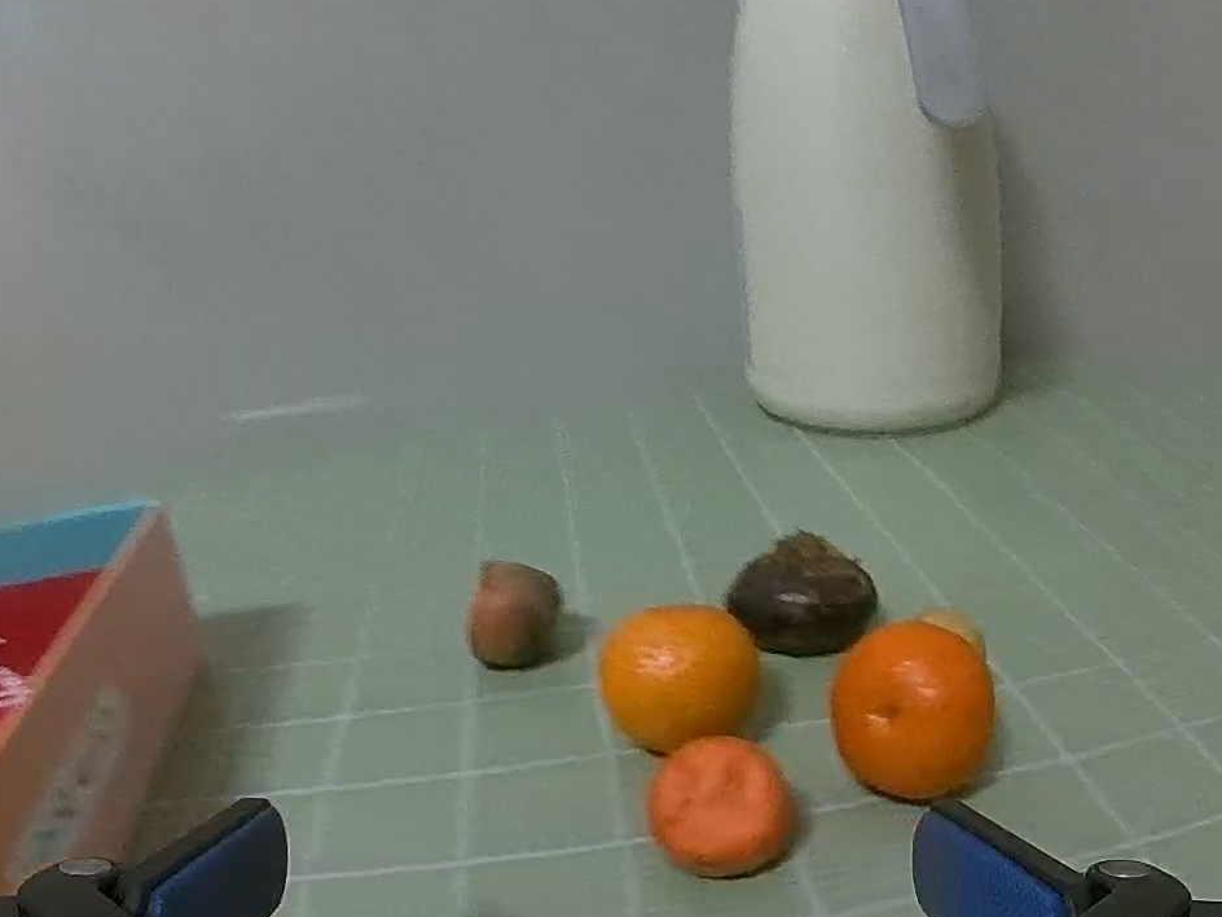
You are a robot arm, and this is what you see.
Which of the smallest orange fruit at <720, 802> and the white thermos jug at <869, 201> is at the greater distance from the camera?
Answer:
white thermos jug
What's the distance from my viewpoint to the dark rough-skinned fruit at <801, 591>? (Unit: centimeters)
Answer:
26.5
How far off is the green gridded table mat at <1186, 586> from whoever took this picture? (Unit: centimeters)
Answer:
27.8
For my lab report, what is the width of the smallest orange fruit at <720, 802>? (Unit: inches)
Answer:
1.2
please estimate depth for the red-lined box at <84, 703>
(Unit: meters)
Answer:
0.208
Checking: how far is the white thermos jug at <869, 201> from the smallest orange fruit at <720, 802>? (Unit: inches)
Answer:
11.3
